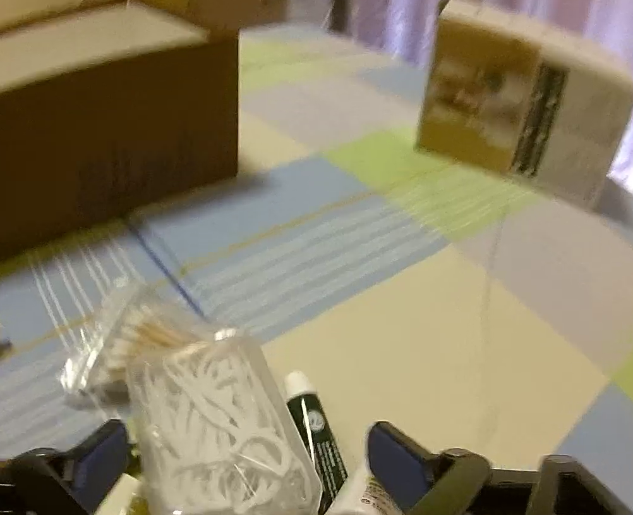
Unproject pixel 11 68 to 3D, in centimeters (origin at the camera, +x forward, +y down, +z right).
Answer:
(37.6, -20.1, -29.0)

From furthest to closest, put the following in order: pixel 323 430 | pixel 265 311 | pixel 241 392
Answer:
pixel 265 311, pixel 323 430, pixel 241 392

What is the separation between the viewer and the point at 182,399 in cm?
15.9

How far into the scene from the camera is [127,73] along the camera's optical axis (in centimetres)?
25.7

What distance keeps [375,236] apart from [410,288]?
0.05 meters

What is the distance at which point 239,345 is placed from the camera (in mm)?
181

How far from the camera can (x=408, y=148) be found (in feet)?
1.35

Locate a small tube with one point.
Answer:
(321, 457)

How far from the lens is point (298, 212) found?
0.33 m

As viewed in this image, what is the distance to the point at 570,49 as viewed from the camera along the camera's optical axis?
31.8 cm

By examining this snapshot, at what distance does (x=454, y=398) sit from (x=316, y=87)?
38.2cm

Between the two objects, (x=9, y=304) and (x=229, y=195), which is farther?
(x=229, y=195)

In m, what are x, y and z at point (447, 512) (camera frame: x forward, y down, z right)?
(0.070, 0.041, 0.024)

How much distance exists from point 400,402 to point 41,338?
19.1 centimetres

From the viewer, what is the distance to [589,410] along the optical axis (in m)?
0.23

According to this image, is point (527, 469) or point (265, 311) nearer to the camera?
point (527, 469)

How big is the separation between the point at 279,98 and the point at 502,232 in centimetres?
26.2

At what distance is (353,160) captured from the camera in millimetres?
387
